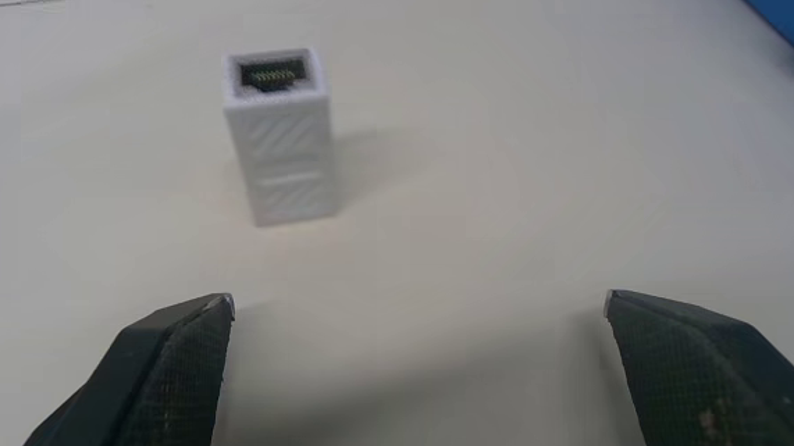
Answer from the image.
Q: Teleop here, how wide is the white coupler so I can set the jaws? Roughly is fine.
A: 2 centimetres.
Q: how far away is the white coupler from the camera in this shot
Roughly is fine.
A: 10 centimetres.
